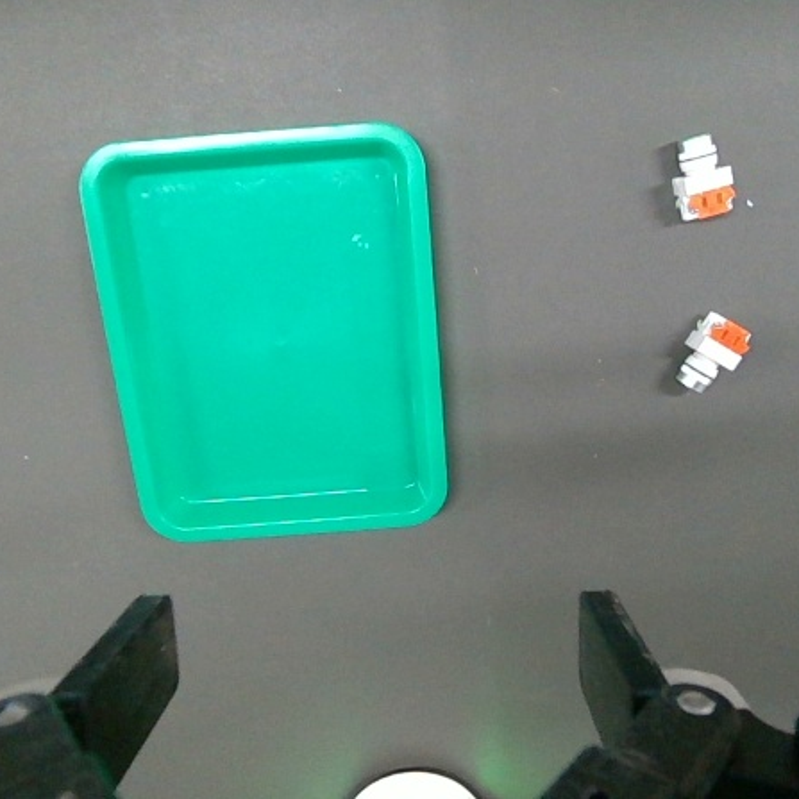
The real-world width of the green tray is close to 26.5 cm.
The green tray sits 56.9 cm from the camera.
